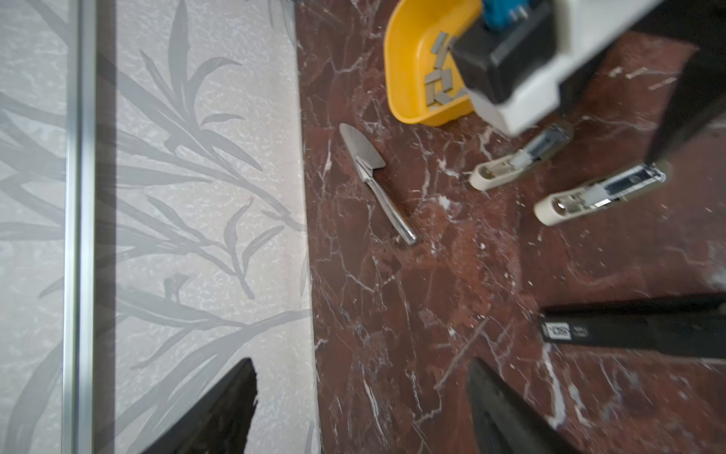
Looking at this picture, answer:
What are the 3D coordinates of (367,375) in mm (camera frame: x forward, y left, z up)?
(483, -11, -264)

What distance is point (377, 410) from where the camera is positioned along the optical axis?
0.465 m

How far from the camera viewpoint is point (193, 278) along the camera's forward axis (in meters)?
0.497

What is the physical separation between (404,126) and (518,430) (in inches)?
16.29

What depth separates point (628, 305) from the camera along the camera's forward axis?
23.7cm

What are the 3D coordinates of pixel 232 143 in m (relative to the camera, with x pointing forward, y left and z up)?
(0.574, 0.292, 0.173)

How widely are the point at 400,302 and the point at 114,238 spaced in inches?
19.28

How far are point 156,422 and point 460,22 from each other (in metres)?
0.760

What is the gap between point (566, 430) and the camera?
27.1 centimetres

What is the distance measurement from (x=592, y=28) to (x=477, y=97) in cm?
4.4

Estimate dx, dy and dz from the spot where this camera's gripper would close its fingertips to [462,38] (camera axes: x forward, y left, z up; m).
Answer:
(0.021, -0.046, 0.130)

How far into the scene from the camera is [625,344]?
0.206 metres

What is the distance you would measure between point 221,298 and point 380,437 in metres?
0.395

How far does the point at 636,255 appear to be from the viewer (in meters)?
0.235

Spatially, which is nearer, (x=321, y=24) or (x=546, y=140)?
(x=546, y=140)

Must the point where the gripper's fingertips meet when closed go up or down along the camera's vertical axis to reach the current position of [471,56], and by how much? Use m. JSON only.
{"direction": "up", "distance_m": 0.118}

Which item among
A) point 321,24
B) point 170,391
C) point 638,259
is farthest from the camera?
point 321,24

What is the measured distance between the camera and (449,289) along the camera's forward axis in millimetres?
365

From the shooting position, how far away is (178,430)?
2.47 inches

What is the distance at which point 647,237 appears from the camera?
23.0cm

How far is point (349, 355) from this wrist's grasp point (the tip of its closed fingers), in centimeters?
46.9

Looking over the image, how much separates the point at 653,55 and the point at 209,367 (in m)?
0.739

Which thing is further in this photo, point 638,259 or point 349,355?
point 349,355

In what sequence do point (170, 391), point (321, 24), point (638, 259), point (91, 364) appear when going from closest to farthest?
point (638, 259), point (91, 364), point (170, 391), point (321, 24)

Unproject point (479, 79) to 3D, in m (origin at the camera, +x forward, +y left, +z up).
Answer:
(0.112, -0.052, 0.060)

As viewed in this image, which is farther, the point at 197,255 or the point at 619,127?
the point at 197,255

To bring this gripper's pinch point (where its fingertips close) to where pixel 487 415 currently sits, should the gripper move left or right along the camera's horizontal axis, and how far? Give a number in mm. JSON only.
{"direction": "right", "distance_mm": 40}
